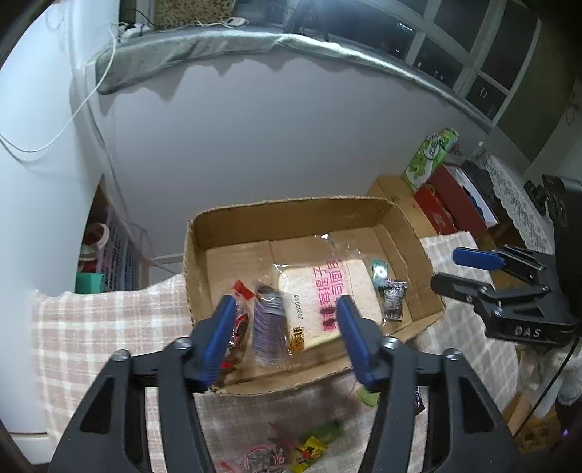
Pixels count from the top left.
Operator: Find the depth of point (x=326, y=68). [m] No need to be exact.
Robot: ~0.42 m
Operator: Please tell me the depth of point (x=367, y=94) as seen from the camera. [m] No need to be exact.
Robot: ~0.50 m
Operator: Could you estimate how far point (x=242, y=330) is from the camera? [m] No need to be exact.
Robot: ~0.19 m
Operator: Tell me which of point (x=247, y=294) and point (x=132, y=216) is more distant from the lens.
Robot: Point (x=132, y=216)
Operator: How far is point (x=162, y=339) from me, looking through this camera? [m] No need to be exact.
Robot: ~0.19 m
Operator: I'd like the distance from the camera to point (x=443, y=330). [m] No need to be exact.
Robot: ~0.26 m
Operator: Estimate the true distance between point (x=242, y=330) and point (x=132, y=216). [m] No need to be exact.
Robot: ~0.68 m
